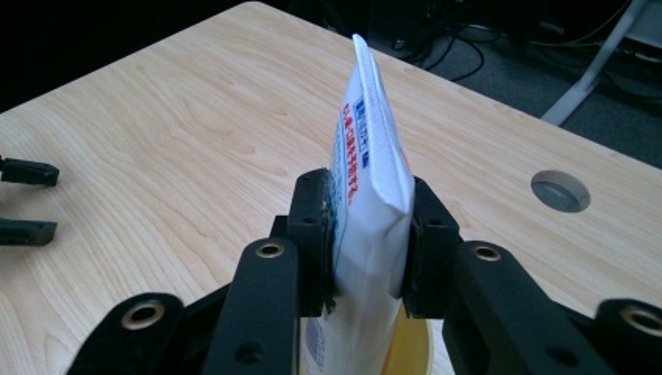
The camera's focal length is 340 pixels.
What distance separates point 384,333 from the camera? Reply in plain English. It's roughly 88mm from the lens.
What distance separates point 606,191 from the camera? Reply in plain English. It's roughly 305mm from the lens.
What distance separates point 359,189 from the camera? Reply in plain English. It's roughly 74mm from the lens.
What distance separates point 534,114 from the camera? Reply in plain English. It's roughly 1288mm from the lens.
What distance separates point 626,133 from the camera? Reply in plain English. It's roughly 1225mm from the lens.
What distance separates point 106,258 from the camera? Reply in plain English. It's roughly 286mm from the lens.
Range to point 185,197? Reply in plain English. About 321mm from the camera.
